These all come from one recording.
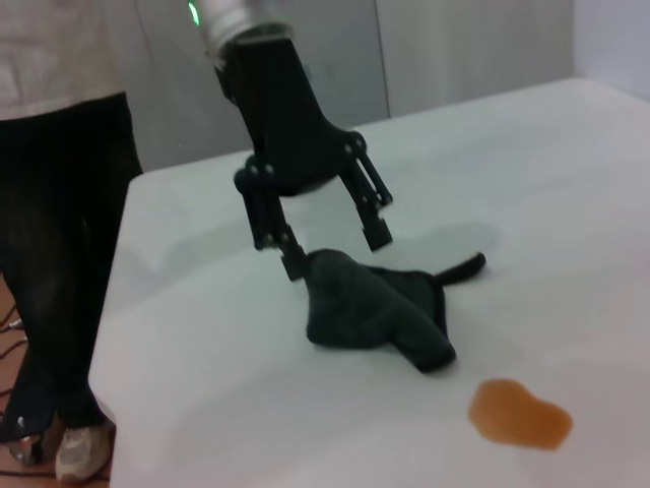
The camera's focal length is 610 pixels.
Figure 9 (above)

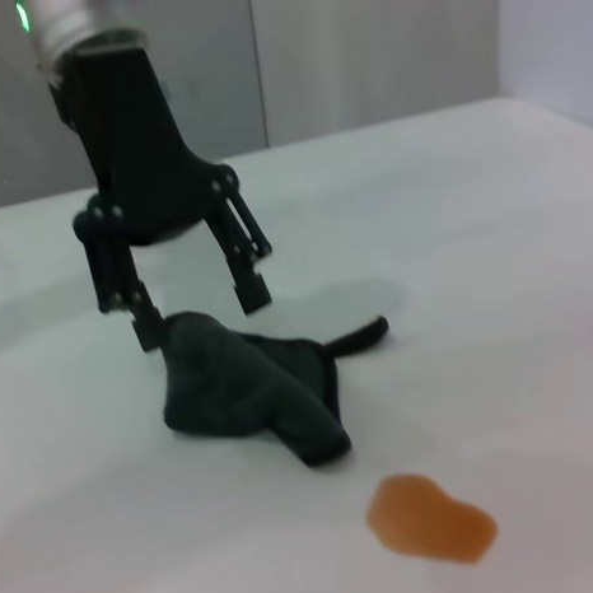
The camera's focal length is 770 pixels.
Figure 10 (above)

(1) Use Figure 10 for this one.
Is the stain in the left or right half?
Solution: Right
